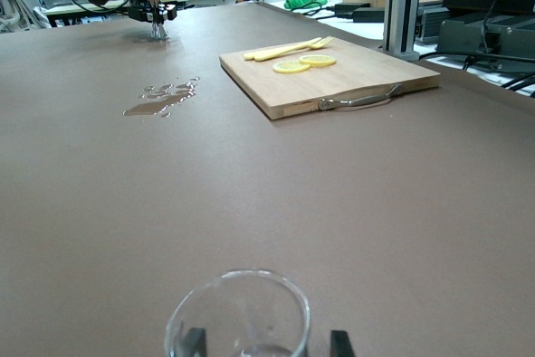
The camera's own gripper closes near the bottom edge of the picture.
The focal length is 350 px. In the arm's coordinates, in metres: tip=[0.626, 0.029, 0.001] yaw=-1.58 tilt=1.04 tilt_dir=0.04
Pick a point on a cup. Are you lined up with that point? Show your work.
Cup: pixel (236, 334)
Going straight down, the gripper lands at: (269, 348)
Gap right in the image: about -0.016 m
Gap up in the image: about 0.007 m
Image right, in the arm's axes = (cos(yaw), sin(yaw)) = (cos(-1.58), sin(-1.58)) = (-0.009, -1.000)
Image up, in the arm's axes = (-sin(yaw), cos(yaw)) = (1.000, -0.009)
Move = gap right * image right + gap up * image up = -0.016 * (-0.009, -1.000) + 0.007 * (1.000, -0.009) = (0.007, 0.016) m
New position = tip + move = (0.626, 0.029) + (0.007, 0.016) = (0.633, 0.045) m
Distance to move = sqrt(0.007^2 + 0.016^2) = 0.017 m
Lined up (within 0.02 m)? 0.017 < 0.02, so yes
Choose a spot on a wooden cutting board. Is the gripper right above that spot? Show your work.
Wooden cutting board: pixel (363, 72)
Going straight down, the gripper lands at: (269, 348)
Gap right in the image: about 0.117 m
Gap up in the image: about 0.418 m
Image right, in the arm's axes = (cos(yaw), sin(yaw)) = (cos(-1.58), sin(-1.58)) = (-0.009, -1.000)
Image up, in the arm's axes = (-sin(yaw), cos(yaw)) = (1.000, -0.009)
Move = gap right * image right + gap up * image up = 0.117 * (-0.009, -1.000) + 0.418 * (1.000, -0.009) = (0.417, -0.121) m
New position = tip + move = (0.626, 0.029) + (0.417, -0.121) = (1.043, -0.092) m
Distance to move = sqrt(0.417^2 + (-0.121)^2) = 0.434 m
Lined up (within 0.02 m)? 0.434 >= 0.02, so no
